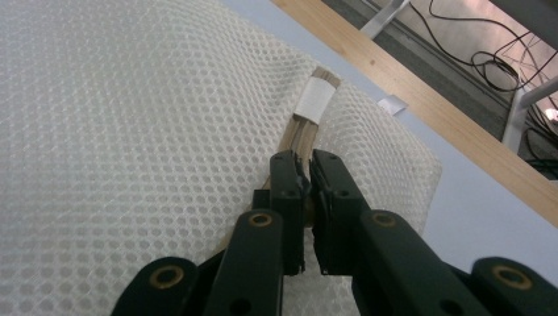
Prompt: Depth-wise, which is further back, point (36, 196) or point (101, 19)?
A) point (101, 19)
B) point (36, 196)
Response: A

Prompt: Any idea how far point (36, 196) is from point (101, 19)?
A) 19 millimetres
B) 9 millimetres
C) 39 millimetres
D) 79 millimetres
Response: D

Prompt: What's the z-distance of point (61, 115) from the camera?
A) 437 millimetres
B) 902 millimetres
C) 103 millimetres
D) 212 millimetres
Response: C

Prompt: camera to point (286, 99) distance pls
A) 70 millimetres
B) 116 millimetres
Response: B

Prompt: which one closer to camera, point (121, 57) or point (544, 86)?
A) point (121, 57)
B) point (544, 86)
Response: A

Prompt: What distance is point (184, 124) from the camera at?
A) 97 millimetres
B) 207 millimetres
Response: A

